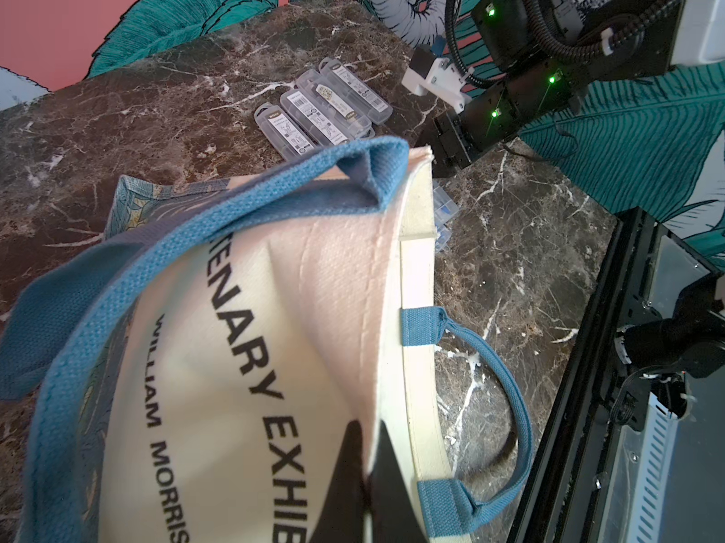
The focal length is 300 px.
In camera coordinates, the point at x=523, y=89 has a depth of 29.7cm.
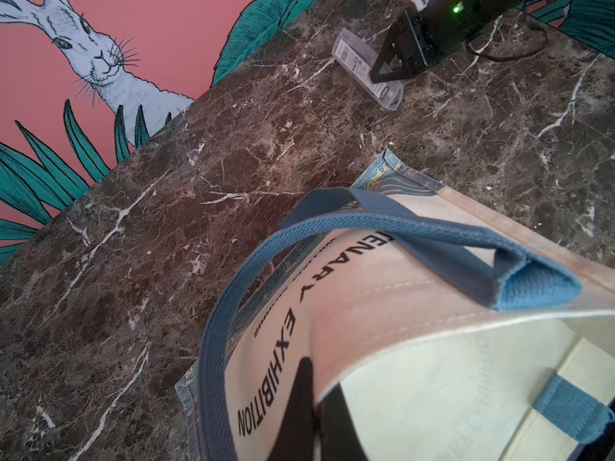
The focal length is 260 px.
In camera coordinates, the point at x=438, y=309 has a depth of 9.1cm.
